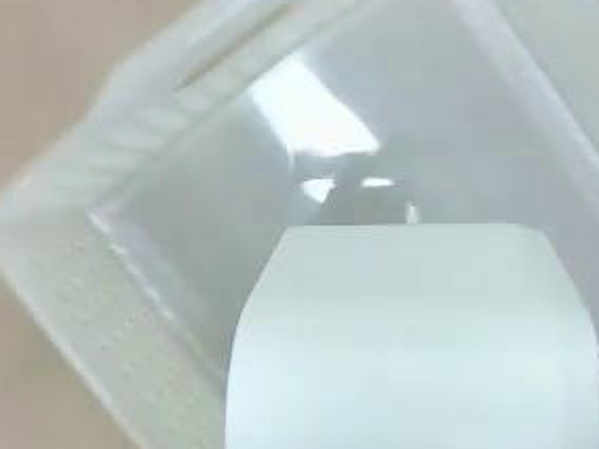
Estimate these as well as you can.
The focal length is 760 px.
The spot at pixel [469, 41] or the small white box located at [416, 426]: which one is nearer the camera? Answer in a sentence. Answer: From the camera's viewpoint, the closer of the spot at pixel [469, 41] and the small white box located at [416, 426] is the small white box located at [416, 426].
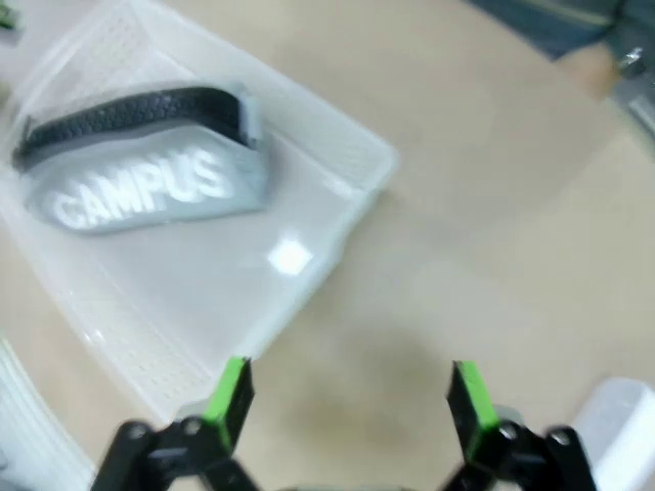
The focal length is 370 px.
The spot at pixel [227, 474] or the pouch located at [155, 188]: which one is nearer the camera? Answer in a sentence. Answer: From the camera's viewpoint, the closer of the spot at pixel [227, 474] and the pouch located at [155, 188] is the spot at pixel [227, 474].
